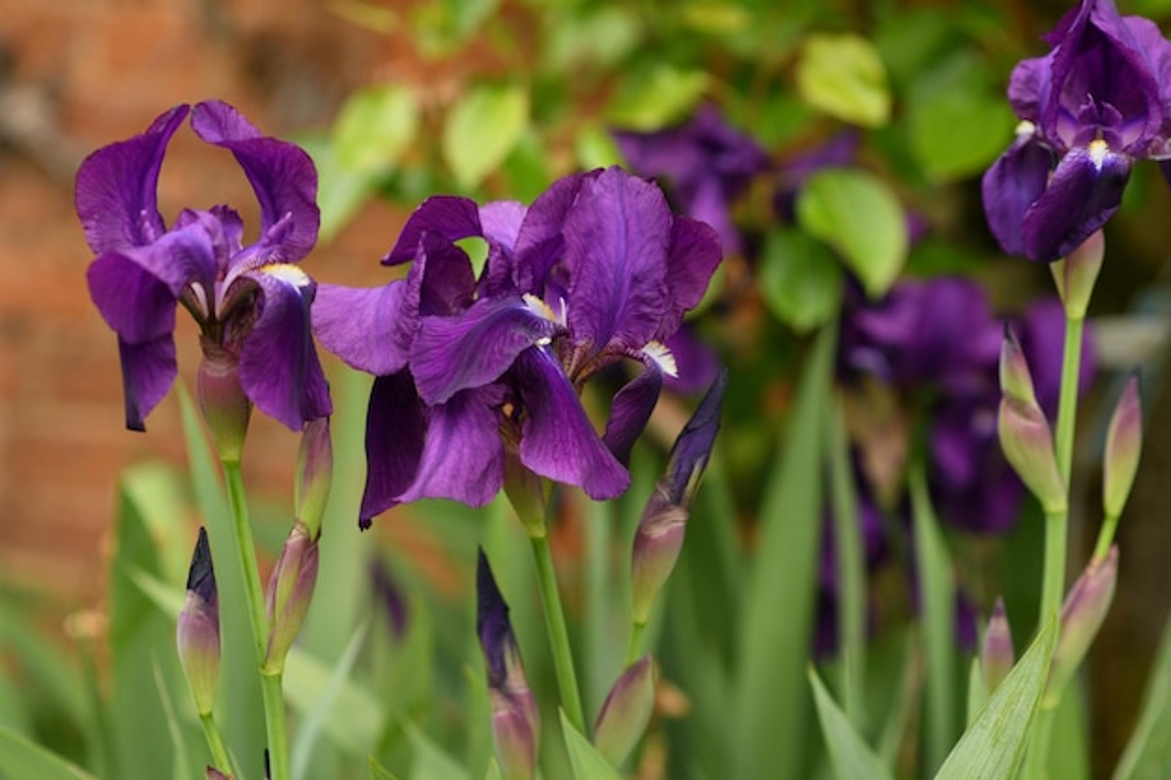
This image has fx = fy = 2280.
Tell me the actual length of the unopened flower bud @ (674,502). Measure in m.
~0.083 m

